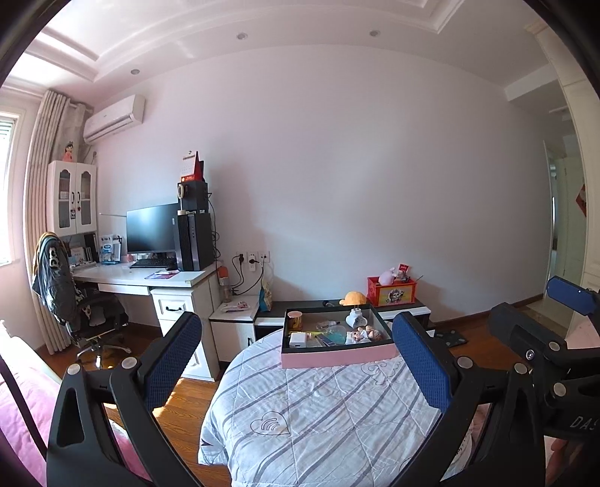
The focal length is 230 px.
Question: How much distance separates the camera from the surface at (331, 335)? Tell me briefly.
Answer: Maybe 0.59 metres.

Question: Depth estimate for the surface at (354, 233), please. Tell me briefly.
Answer: The surface at (354, 233) sits about 1.65 metres away.

Question: How far from the camera would you say the surface at (133, 153) is? Tell me briefly.
Answer: Around 1.62 metres.

